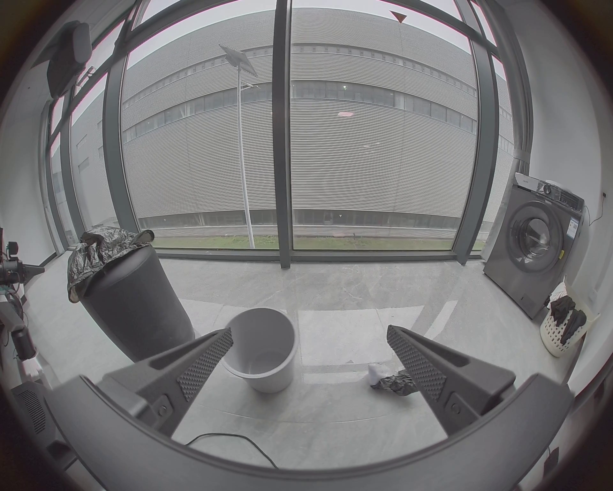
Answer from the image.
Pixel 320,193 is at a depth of 58 centimetres.
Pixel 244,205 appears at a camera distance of 61 centimetres.
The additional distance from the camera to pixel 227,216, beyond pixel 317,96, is 19 centimetres.
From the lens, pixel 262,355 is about 32 centimetres away.
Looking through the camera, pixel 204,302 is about 46 centimetres away.
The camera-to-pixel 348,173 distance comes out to 54 centimetres.
